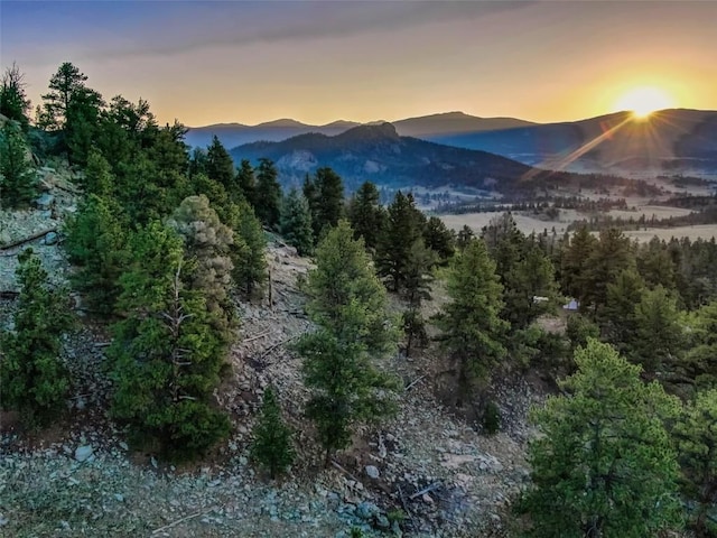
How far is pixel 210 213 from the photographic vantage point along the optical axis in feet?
67.3

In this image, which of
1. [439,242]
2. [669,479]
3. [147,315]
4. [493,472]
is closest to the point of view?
[669,479]

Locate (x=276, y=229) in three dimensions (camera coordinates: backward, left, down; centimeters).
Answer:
(-5778, 967, -467)

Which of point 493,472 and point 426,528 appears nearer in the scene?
point 426,528

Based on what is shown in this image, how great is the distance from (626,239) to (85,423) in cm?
4237

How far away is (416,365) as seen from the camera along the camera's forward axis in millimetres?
30453

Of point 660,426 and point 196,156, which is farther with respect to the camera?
point 196,156

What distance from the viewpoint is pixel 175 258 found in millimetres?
16719

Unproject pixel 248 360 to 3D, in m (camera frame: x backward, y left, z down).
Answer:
(-24.50, 5.49, 4.55)

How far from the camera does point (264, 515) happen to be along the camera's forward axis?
56.0 ft

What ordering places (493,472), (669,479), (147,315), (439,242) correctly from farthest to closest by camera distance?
(439,242) > (493,472) > (147,315) > (669,479)

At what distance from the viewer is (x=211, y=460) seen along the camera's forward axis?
18594 millimetres

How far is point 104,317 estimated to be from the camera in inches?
871

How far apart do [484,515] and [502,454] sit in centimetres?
560

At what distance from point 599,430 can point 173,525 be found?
13.6 metres

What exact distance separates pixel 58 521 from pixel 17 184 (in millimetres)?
25092

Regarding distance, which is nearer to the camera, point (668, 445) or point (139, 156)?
point (668, 445)

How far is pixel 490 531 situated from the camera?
19.5m

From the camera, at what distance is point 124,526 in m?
15.2

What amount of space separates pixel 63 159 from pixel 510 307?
1694 inches

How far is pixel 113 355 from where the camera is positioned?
1705cm

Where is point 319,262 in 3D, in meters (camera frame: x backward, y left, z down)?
(-20.14, 1.58, -0.25)

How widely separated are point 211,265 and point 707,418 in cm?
1966
